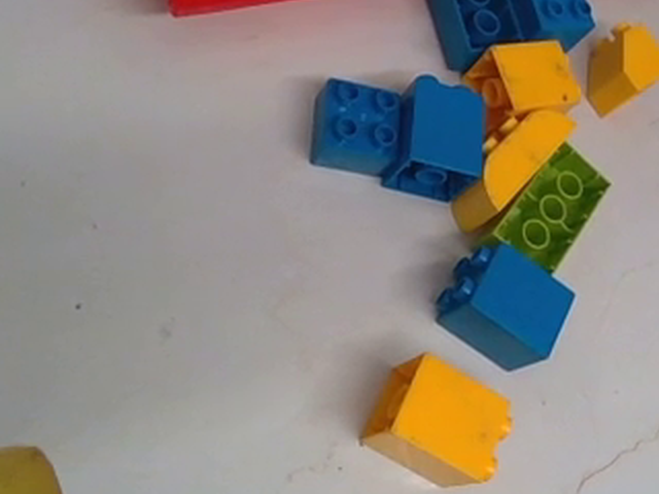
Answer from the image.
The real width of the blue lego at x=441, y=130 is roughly 36 mm.
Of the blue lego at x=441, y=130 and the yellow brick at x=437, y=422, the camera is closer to the yellow brick.
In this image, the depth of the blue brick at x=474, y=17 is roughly 365 mm.
